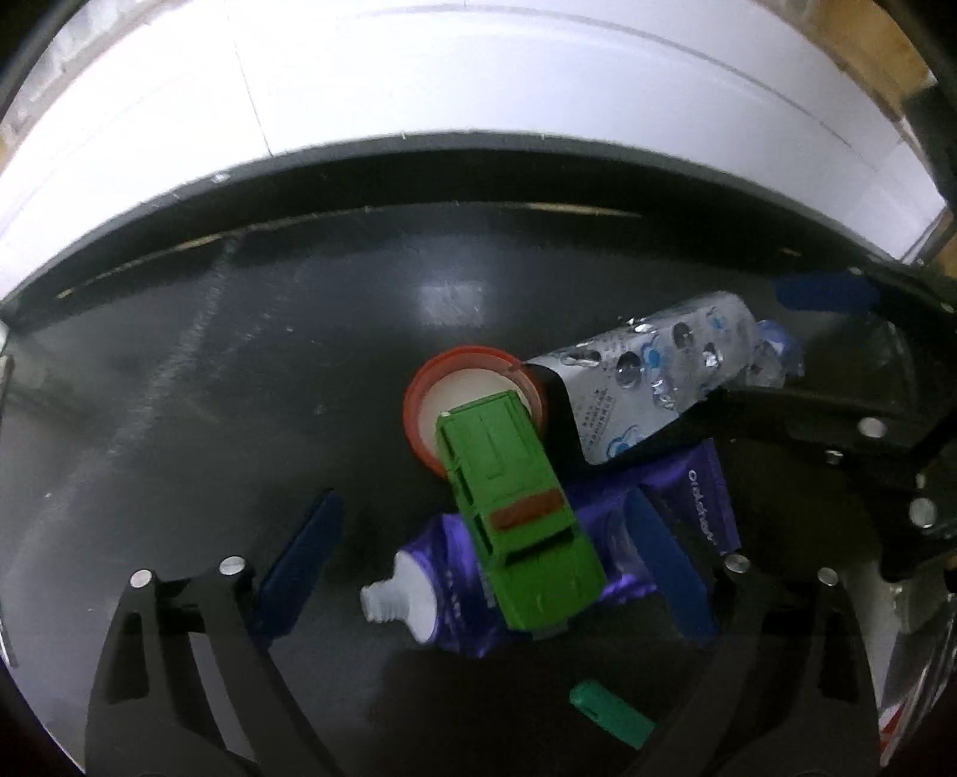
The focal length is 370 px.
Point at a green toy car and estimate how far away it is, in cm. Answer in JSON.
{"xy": [539, 562], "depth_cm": 9.6}
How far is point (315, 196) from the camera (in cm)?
17.8
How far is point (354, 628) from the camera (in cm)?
11.1
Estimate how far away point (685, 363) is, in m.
0.112
